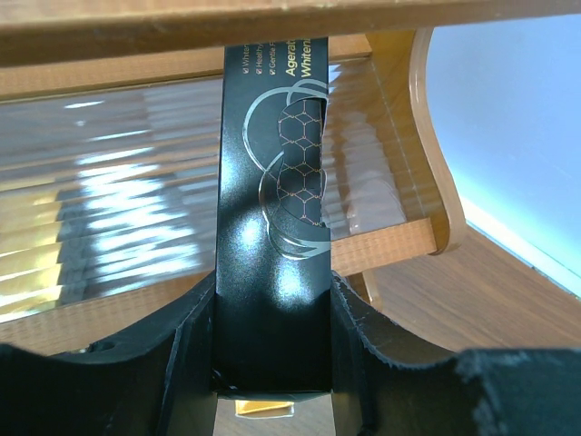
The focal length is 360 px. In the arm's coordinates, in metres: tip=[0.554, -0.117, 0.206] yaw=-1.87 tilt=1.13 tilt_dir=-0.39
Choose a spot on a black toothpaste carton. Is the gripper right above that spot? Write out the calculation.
Black toothpaste carton: at (272, 210)
Where the gripper would land: (276, 279)
Gap right in the image ≈ -0.006 m
Gap up in the image ≈ 0.020 m
Image right, in the arm's axes = (cos(yaw), sin(yaw)) = (cos(-1.87), sin(-1.87)) = (-0.295, -0.956)
Image up, in the arm's axes = (-sin(yaw), cos(yaw)) = (0.956, -0.295)
Move = gap right · image right + gap up · image up = -0.006 · (-0.295, -0.956) + 0.020 · (0.956, -0.295) = (0.021, 0.000) m
Target = tip + move = (0.554, -0.117) + (0.021, 0.000) = (0.575, -0.117) m
Length of the move = √(0.021² + 0.000²) = 0.021 m
Lined up (within 0.02 m)? 0.021 ≥ 0.02, so no
